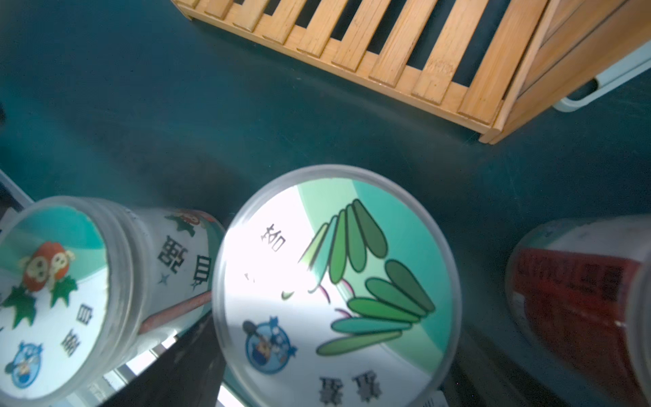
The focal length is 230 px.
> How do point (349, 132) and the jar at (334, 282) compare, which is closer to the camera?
Pretty sure it's the jar at (334, 282).
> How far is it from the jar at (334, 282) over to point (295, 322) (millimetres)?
Just about 17mm.
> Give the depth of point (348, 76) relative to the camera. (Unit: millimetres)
I'd estimate 174mm.
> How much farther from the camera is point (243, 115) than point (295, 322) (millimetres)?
Looks like 127mm.
